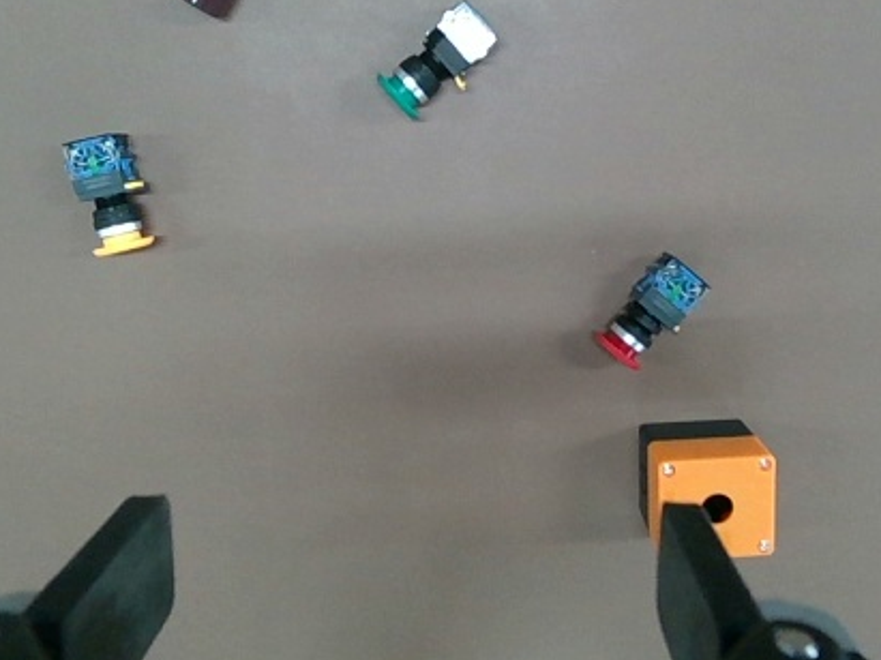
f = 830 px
In which direction and by how much should the end effector translate sideways to align with the orange box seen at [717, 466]? Roughly is fine.
170 mm to the right
What's the along-axis gap between the gripper tips and the orange box? Roughly is fine.
Approximately 358 mm
